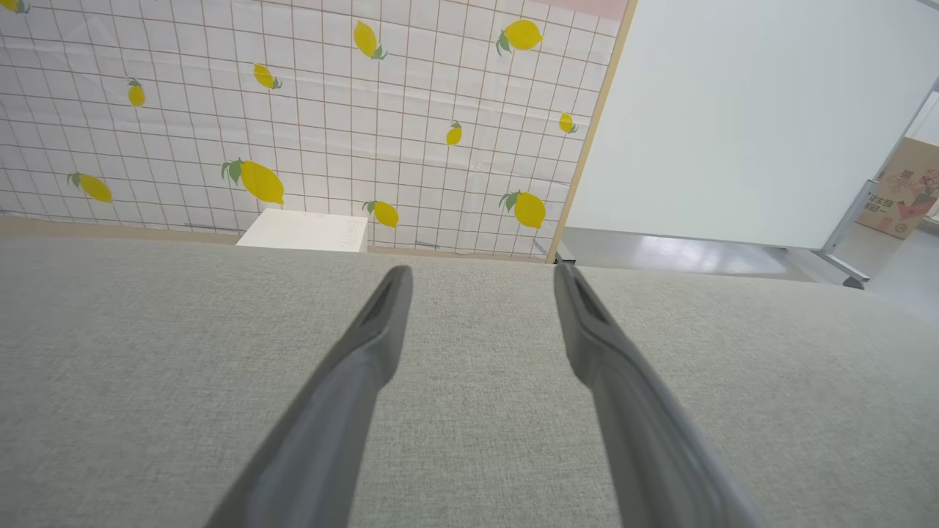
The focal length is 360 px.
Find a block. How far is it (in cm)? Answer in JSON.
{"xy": [304, 231], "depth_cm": 72.7}
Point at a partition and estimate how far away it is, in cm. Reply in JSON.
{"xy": [733, 110], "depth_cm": 96.3}
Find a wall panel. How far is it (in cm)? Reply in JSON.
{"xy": [293, 110], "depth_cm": 67.5}
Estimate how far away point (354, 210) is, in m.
0.80
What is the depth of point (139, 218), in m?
0.75
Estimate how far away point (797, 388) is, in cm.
24.5
